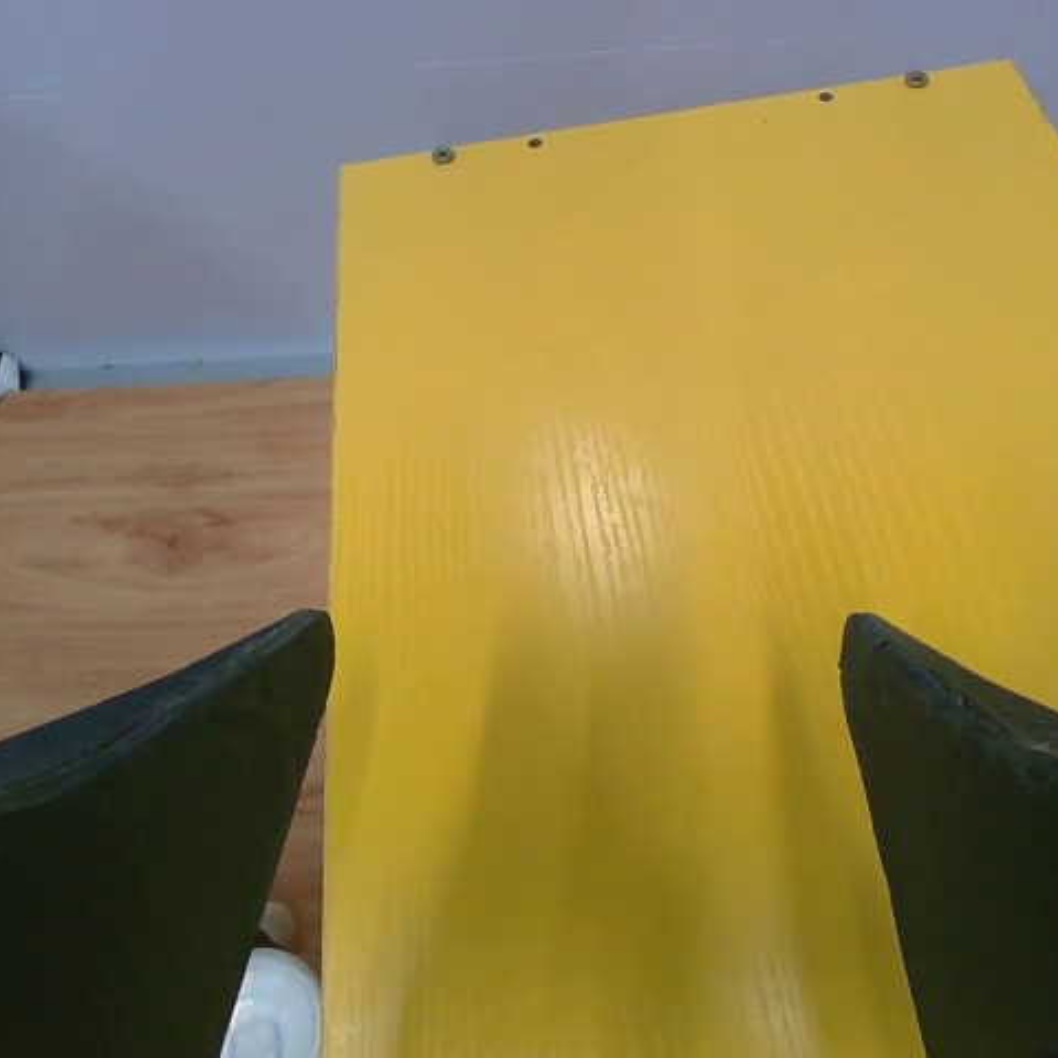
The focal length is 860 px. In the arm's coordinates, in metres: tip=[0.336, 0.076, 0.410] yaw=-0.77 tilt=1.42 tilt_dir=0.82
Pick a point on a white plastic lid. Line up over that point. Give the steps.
White plastic lid: at (276, 1023)
Where the gripper would land: (608, 728)
Error right in the picture ≈ -0.156 m
Error up in the picture ≈ -0.053 m
Picture right, in the arm's axes = (cos(yaw), sin(yaw)) = (cos(-0.77), sin(-0.77)) = (0.718, -0.696)
Picture up, in the arm's axes = (-sin(yaw), cos(yaw)) = (0.696, 0.718)
Move = error right × picture right + error up × picture up = -0.156 × (0.718, -0.696) + (-0.053) × (0.696, 0.718) = (-0.149, 0.071) m
New position = tip + move = (0.336, 0.076) + (-0.149, 0.071) = (0.187, 0.147) m
Distance to move = √((-0.149)² + 0.071²) = 0.165 m
Lined up before moving (within 0.02 m)? 0.165 ≥ 0.02, so no
